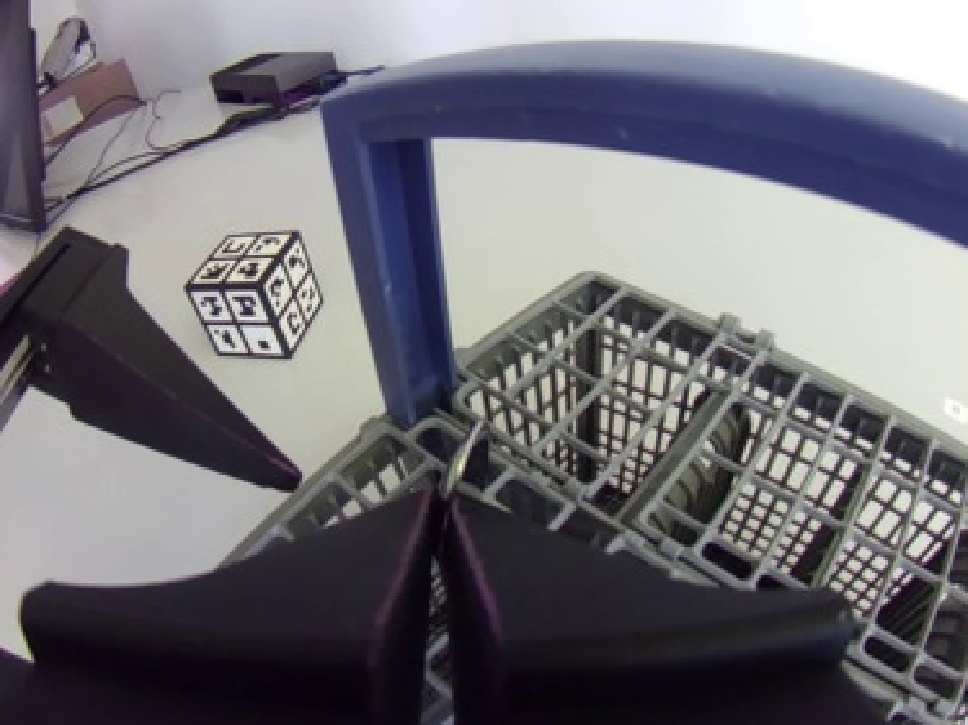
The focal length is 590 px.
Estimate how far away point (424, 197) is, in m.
0.11
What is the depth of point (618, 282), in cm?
17.8
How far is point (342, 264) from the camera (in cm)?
44.4
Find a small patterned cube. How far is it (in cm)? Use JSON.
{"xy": [256, 295], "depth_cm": 33.8}
